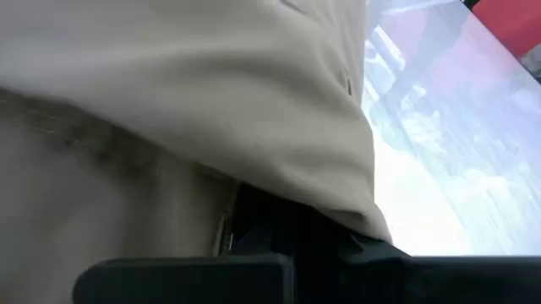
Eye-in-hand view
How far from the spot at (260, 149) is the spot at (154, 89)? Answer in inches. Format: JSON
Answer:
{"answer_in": 1.4}
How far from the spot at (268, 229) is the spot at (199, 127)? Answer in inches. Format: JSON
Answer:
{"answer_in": 1.3}
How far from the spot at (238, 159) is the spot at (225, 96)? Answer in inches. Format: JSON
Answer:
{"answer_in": 0.8}
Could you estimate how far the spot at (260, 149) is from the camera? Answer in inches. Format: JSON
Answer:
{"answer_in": 3.0}
